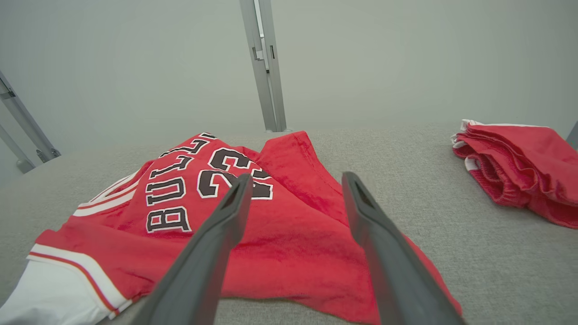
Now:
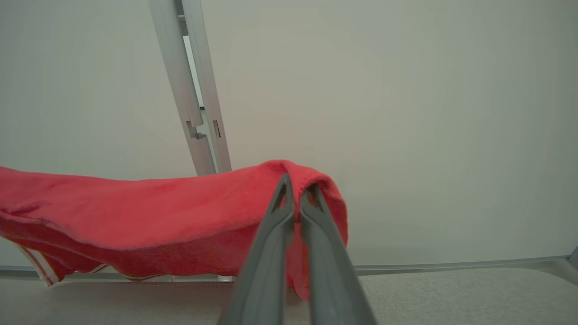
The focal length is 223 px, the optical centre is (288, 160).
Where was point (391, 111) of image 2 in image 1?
[397, 30]
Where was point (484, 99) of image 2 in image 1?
[468, 16]
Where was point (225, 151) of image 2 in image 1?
[279, 70]
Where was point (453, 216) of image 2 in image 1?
[451, 119]
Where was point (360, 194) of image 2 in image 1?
[376, 100]
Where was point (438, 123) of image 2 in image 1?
[434, 37]
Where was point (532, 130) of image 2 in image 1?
[511, 40]
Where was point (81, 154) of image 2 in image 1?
[182, 78]
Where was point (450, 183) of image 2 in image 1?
[447, 89]
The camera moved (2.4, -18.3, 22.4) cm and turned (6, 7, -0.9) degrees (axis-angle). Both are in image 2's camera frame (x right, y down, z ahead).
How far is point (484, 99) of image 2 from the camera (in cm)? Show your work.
In image 1: (468, 16)
Lens distortion: too large to triangulate
Depth ~ 40.6 cm
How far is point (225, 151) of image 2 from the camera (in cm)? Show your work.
In image 1: (279, 70)
Lens distortion: small
Without the rotation = (279, 70) rotated by (-6, -7, 0.9) degrees = (253, 95)
Disparity in y = 95 - 151 = -56 px
Pixels from centre = 95 - 160 = -65 px
Depth = (focal length * move down - pixels from centre * move ahead) / disparity = (223 * (-18.3) - (-65) * 22.4) / (-56) = (-4080.9 - (-1456)) / (-56) = -2624.9 / (-56) = 46.9 cm
